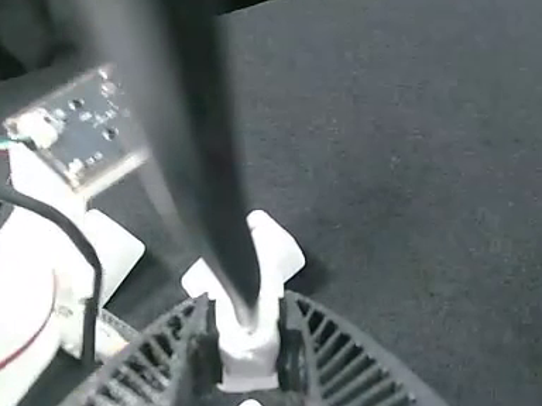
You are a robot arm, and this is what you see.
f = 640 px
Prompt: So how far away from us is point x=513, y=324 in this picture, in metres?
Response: 0.237 metres

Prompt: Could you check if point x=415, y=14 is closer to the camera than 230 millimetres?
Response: no

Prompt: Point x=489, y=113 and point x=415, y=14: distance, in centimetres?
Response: 9.3 centimetres

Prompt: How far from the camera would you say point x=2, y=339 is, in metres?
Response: 0.208 metres

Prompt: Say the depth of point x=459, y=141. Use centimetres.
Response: 30.0 centimetres

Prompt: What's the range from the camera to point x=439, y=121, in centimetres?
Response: 31.2 centimetres

